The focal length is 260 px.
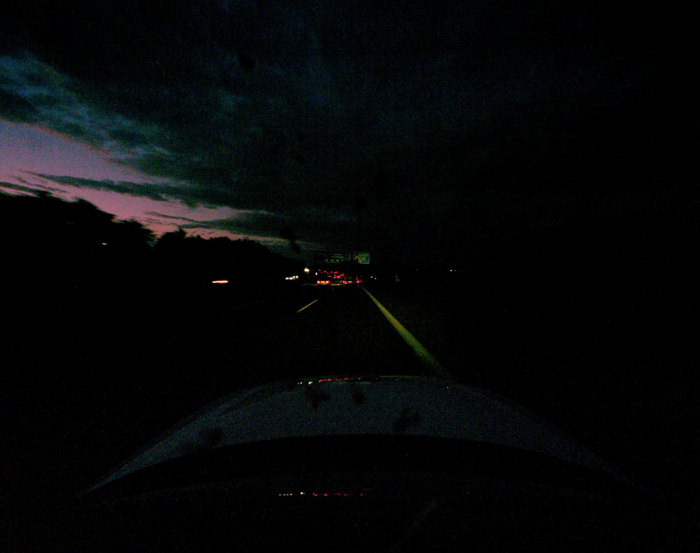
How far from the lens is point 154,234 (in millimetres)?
44352

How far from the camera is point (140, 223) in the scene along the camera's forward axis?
4310 cm

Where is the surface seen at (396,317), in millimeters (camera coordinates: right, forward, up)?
(1516, 9573, -1550)

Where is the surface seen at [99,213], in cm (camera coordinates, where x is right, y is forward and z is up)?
(-3514, 3609, 836)

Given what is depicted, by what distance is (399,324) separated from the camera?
26.7 feet

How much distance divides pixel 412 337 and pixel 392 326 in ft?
4.87

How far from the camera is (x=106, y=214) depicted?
36.7 metres

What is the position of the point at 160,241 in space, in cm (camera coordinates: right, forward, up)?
(-4203, 5650, 712)

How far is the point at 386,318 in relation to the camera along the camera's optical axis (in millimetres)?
9547

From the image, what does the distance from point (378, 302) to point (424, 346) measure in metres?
9.48

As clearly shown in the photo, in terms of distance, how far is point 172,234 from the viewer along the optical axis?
2275 inches

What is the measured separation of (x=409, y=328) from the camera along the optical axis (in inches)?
298

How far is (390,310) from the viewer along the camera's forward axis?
11.8m

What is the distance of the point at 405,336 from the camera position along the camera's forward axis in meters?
6.62
